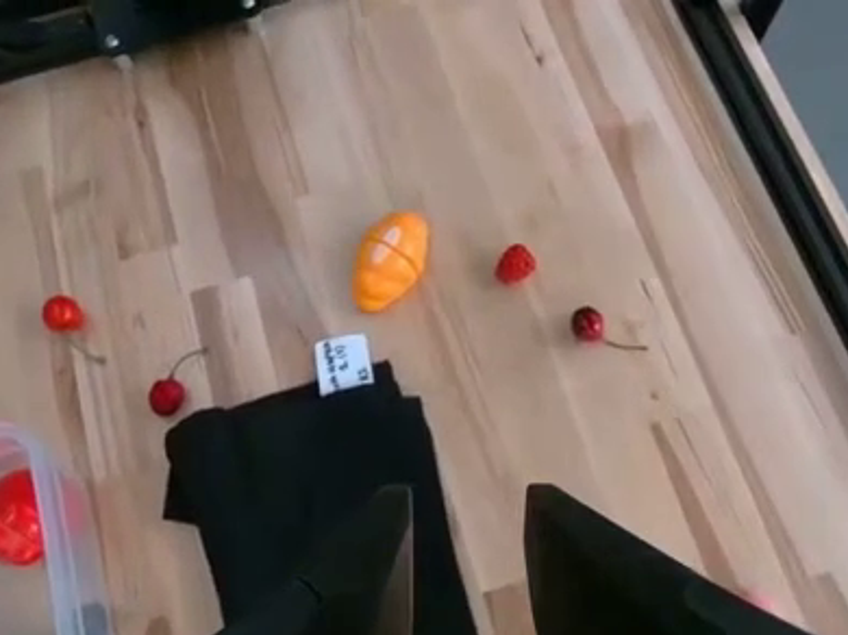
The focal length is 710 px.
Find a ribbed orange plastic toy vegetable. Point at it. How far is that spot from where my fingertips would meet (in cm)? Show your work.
Where the fingertips would meet: pixel (476, 514), depth ≈ 10.9 cm
Ribbed orange plastic toy vegetable: pixel (392, 251), depth ≈ 46.0 cm
Ahead = object depth - fingertip depth = 46.0 - 10.9 = 35.1 cm
Right of the fingertips ≈ -2.1 cm
Down from the fingertips ≈ -11.1 cm
Total distance = √(ahead² + right² + down²) = √(35.1² + (-2.1)² + (-11.1)²) = 36.9 cm
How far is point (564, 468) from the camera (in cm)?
44.5
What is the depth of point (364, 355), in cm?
46.8
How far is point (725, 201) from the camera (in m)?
0.488
